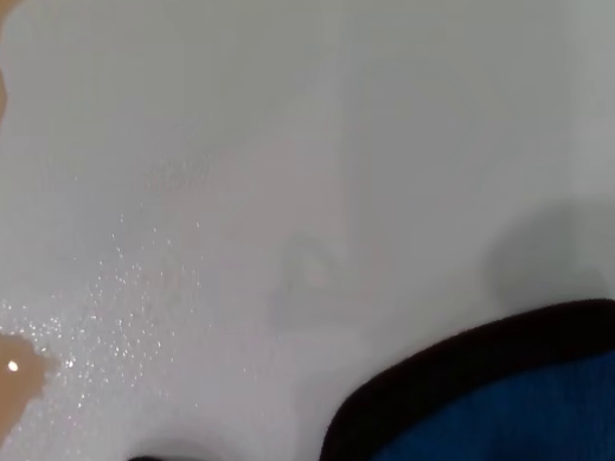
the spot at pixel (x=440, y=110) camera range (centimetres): 20.5
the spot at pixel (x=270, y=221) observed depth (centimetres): 21.1
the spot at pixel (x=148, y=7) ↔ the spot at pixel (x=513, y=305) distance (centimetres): 13.6
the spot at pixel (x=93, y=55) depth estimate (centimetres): 20.5
